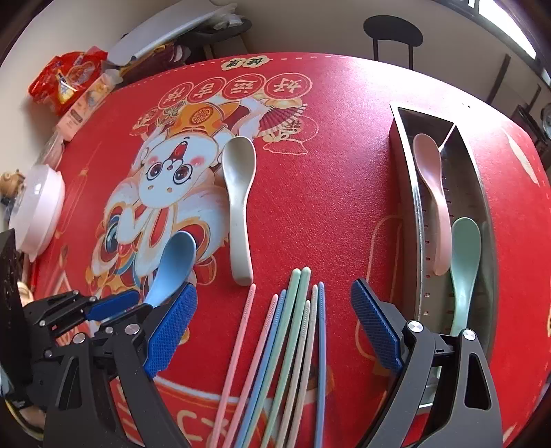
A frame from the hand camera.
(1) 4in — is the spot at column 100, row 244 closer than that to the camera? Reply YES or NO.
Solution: NO
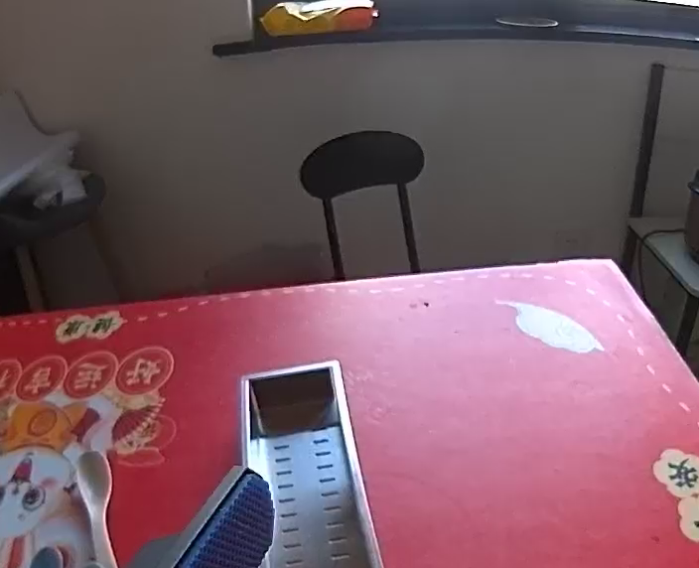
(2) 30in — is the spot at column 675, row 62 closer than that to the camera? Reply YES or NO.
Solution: NO
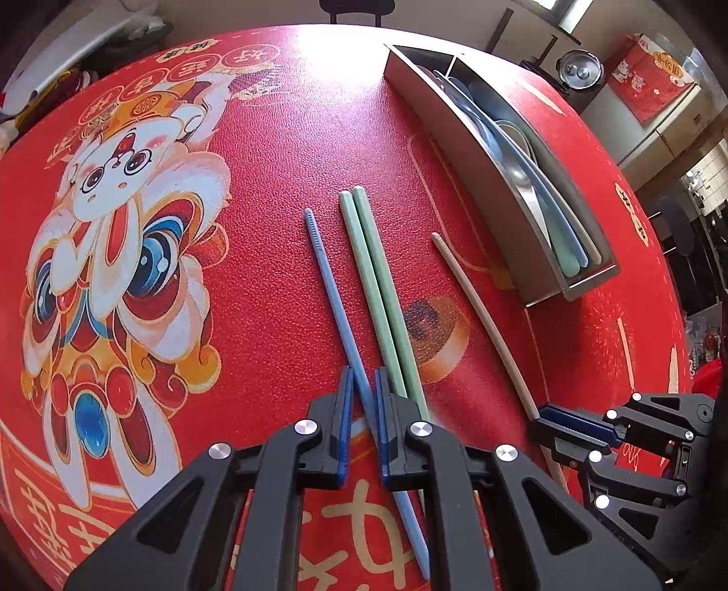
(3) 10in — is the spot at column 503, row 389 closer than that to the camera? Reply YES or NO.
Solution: YES
